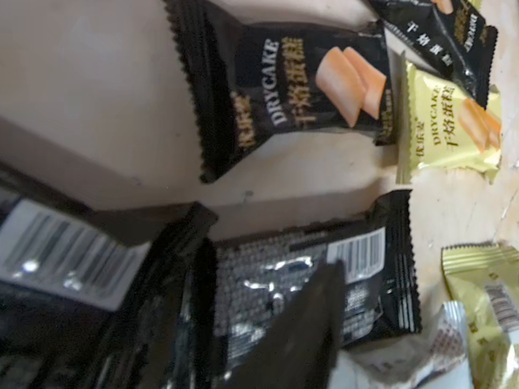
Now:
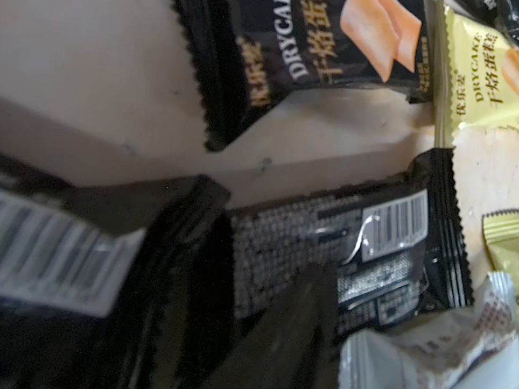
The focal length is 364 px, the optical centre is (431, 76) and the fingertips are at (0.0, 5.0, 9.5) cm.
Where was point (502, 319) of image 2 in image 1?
[453, 345]
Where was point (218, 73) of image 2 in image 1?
[214, 120]
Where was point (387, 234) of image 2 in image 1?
[347, 265]
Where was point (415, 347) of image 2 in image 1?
[371, 365]
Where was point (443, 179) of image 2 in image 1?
[401, 218]
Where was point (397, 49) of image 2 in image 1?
[363, 100]
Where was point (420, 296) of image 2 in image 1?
[374, 322]
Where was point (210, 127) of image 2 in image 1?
[205, 163]
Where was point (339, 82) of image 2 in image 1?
[313, 127]
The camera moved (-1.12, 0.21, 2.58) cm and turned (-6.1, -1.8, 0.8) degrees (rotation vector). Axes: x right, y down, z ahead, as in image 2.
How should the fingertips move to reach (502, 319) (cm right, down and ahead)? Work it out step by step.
Match in image 1: (453, 345)
Lens distortion: small
With the camera's turn undone = (453, 345) rotated by (6.1, 1.8, -0.8) degrees = (466, 289)
Parallax in x = 466 − 502 = -36 px
Pixels from centre = 466 − 431 = 35 px
Depth = (focal length × move right − pixels from centre × move ahead) / parallax = (364 × (-1.12) − 35 × 2.58) / (-36) = (-407.68 − 90.3) / (-36) = -497.98 / (-36) = 13.8 cm
Right of the camera ≈ 2.7 cm
Down from the camera ≈ 8.7 cm
Offset = (right, down, depth) − fingertips = (2.7, 8.7, 13.8) − (0.0, 5.0, 9.5) = (2.7, 3.7, 4.3) cm
Is that point where the fingertips would close? no
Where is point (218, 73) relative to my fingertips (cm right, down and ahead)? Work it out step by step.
Match in image 1: (214, 120)
Lens distortion: small, but non-square pixels can throw off triangulation
Depth by eye ≈ 8.6 cm
Right of the camera = (x − centre x) × depth / focal length = (218 − 431) × 8.6 / 364 = -5.0 cm
Down from the camera = (y − centre y) × depth / focal length = (73 − 76) × 8.6 / 364 = -0.1 cm
Offset = (right, down, depth) − fingertips = (-5.0, -0.1, 8.6) − (0.0, 5.0, 9.5) = (-5.0, -5.1, -0.9) cm
Is that point where the fingertips would close? no
